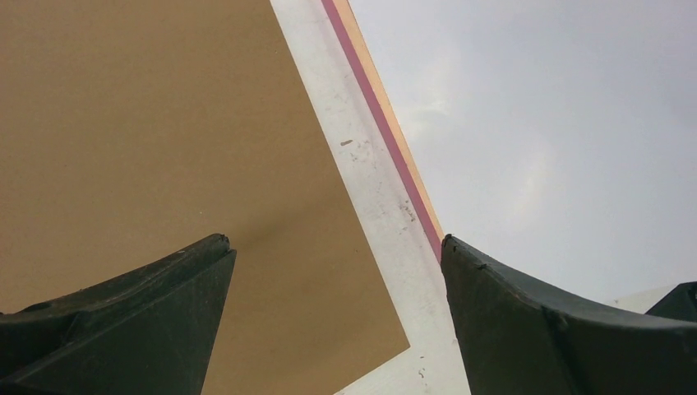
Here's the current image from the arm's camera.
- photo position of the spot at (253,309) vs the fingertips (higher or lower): Lower
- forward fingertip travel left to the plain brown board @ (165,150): 0.136 m
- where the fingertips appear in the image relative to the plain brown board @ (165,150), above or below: Below
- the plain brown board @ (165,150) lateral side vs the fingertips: Left
